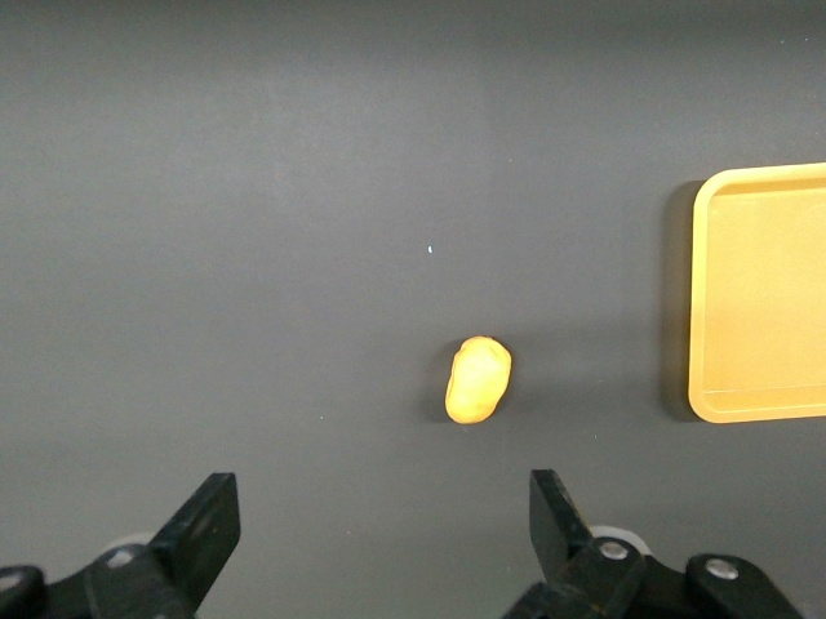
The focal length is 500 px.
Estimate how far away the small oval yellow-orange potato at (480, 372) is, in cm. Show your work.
Physical size ≈ 9.0 cm
Edge pixels: (468, 423), (489, 337)
Size in pixels = sqrt((489 - 468)^2 + (423 - 337)^2) = 89 px
Distance = focal length * physical size / size in pixels = 500 * 9.0 / 89 = 50.6 cm
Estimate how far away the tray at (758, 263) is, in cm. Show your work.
Physical size ≈ 26.4 cm
Edge pixels: (757, 169), (757, 419)
Size in pixels = 419 - 169 = 250 px
Distance = focal length * physical size / size in pixels = 500 * 26.4 / 250 = 52.8 cm
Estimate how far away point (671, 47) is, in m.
0.491
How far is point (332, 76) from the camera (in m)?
0.494
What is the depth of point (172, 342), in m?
0.541
